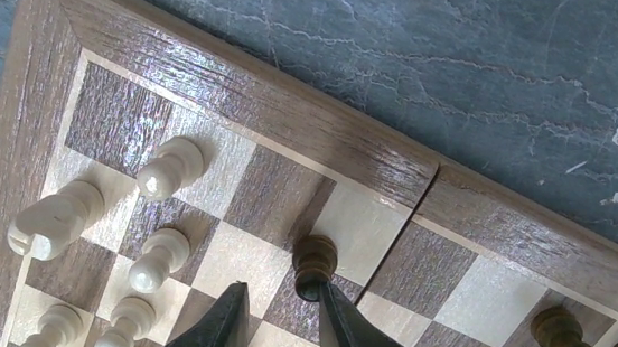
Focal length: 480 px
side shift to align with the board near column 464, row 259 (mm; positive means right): +64
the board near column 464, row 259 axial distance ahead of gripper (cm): 2.1
